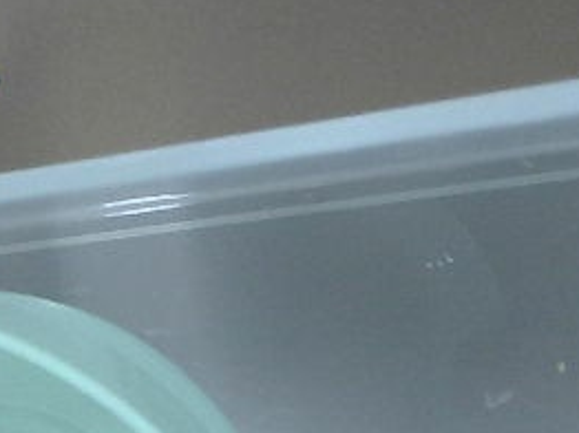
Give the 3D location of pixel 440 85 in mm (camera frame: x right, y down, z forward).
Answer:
(35, -30, 237)

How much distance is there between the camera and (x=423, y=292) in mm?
242

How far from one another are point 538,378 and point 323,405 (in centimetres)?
5.0

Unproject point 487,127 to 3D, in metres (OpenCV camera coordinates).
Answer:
(0.045, -0.020, 0.235)

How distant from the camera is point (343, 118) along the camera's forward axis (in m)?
0.244

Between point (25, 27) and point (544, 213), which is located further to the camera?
point (25, 27)

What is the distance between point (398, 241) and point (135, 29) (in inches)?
3.34

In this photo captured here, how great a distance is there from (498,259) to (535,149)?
26 millimetres

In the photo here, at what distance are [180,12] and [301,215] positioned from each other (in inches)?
2.34

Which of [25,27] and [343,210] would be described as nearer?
[343,210]

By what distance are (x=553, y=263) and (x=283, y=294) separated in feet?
0.206

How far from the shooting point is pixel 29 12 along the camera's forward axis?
26.6 centimetres

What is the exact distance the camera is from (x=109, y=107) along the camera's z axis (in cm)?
26.2

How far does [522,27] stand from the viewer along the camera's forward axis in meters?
0.231

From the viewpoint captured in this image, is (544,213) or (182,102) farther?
(182,102)

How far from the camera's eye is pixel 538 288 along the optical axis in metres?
0.235

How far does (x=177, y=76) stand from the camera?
0.839 ft

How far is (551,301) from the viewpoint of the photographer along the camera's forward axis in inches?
9.24

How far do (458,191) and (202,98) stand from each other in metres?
0.067

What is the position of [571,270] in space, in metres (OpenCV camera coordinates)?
(0.062, 0.012, 0.233)

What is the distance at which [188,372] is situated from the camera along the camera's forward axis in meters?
0.261
